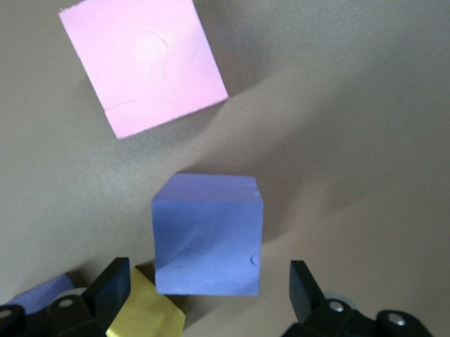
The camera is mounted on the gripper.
In this wrist-cam shot, is the yellow block located at (144, 312) on the left or the right side of the fingers?
=> Left
how do i move the hand so it points straight at the purple block located at (207, 235), left/right and up/down
=> 0.000 m to the left / 0.028 m up
How far must you still advance to be level with the yellow block located at (144, 312)?
=> 0.029 m
